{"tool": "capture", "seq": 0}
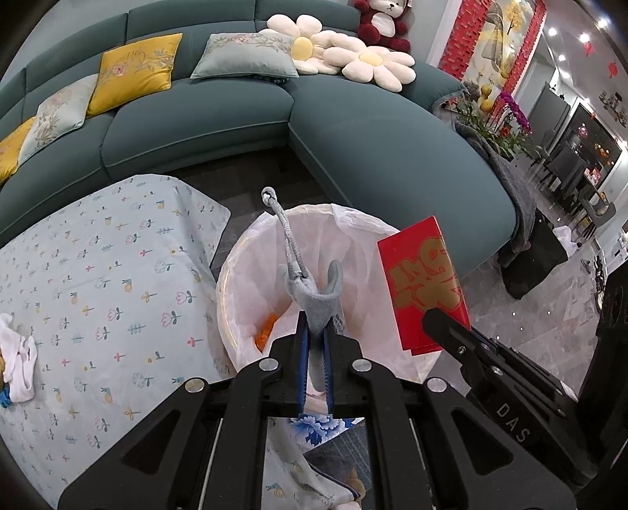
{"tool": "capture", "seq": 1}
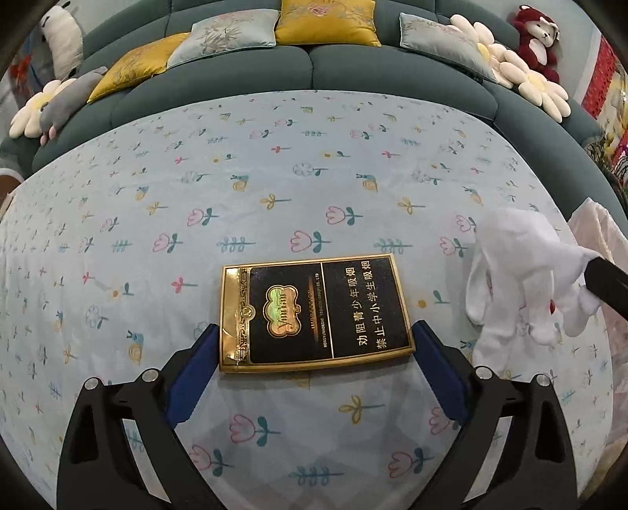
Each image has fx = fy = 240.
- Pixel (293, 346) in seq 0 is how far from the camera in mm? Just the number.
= 91
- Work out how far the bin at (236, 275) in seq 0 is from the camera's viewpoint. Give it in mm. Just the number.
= 241
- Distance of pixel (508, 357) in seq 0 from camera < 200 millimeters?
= Yes.
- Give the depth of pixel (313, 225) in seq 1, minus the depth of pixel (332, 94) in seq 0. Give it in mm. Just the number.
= -615
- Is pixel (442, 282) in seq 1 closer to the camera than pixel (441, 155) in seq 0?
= Yes.
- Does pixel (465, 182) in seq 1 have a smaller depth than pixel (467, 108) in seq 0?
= Yes.
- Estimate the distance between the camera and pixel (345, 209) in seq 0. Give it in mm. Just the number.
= 312
